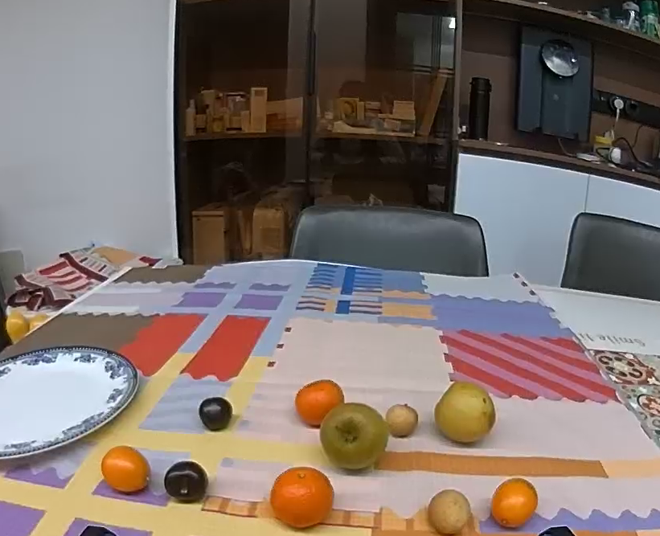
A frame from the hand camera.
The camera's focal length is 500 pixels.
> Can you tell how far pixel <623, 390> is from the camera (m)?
It's 0.475m away.
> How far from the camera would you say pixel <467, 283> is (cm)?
I'd estimate 83.6cm.
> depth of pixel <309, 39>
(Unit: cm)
Pixel <309, 39> sits about 138.9cm away.
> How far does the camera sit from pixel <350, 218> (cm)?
That's 94.2cm.
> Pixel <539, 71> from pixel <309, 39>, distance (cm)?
They're about 78.5cm apart.
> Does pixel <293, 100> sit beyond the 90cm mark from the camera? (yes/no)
yes
